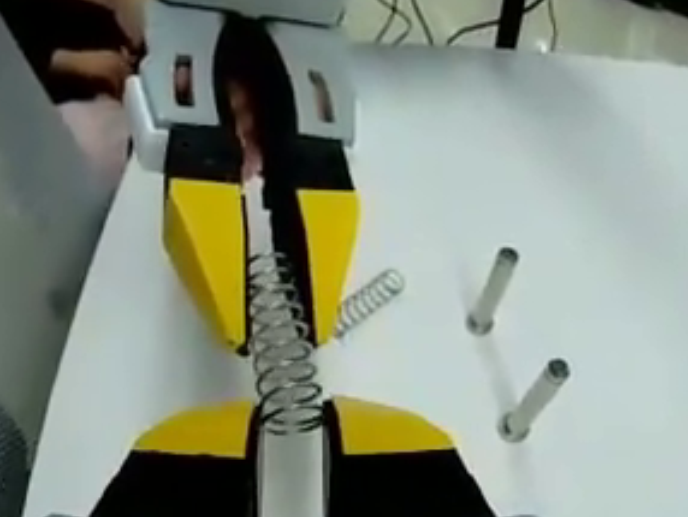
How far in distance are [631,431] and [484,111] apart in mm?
336

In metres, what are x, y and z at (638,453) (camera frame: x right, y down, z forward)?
(0.162, 0.111, 0.231)

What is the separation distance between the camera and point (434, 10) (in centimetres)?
277.1

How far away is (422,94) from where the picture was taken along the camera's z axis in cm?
49.0

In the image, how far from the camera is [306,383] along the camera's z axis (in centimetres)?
13.3

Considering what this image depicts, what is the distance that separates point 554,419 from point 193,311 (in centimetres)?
20.9

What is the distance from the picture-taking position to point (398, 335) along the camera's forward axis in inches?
11.20

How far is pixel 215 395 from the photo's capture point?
24.8cm

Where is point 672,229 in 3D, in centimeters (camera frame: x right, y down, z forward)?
(27.6, -1.3, 36.5)

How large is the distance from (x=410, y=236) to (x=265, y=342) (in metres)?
0.22

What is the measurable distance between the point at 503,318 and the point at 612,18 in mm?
4120

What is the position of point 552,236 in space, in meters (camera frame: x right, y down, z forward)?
(0.152, -0.012, 0.351)

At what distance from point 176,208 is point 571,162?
15.12 inches

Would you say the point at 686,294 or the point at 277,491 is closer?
the point at 277,491

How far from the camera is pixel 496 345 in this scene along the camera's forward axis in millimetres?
283

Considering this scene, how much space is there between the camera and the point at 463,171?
399 millimetres

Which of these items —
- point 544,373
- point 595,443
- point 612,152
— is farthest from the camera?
point 612,152

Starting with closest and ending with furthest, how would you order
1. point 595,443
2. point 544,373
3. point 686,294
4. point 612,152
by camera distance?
point 544,373 → point 595,443 → point 686,294 → point 612,152

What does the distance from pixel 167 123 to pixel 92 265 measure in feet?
0.61

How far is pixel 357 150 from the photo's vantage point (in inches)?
16.18

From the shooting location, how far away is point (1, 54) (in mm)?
247

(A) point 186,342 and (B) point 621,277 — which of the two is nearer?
(A) point 186,342

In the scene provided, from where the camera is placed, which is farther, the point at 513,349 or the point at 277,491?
the point at 513,349
